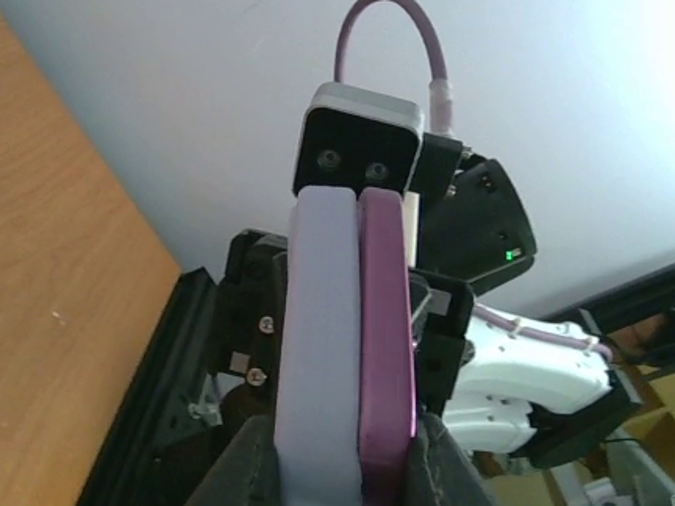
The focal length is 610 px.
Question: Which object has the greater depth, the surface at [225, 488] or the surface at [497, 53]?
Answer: the surface at [497, 53]

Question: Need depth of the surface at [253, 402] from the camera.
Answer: about 0.224m

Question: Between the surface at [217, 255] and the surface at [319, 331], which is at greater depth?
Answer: the surface at [217, 255]

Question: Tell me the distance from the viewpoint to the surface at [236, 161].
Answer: about 0.711m

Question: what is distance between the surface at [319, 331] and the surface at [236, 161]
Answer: about 0.638m

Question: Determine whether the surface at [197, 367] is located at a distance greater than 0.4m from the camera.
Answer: yes

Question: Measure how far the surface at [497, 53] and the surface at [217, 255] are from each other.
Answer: about 0.405m

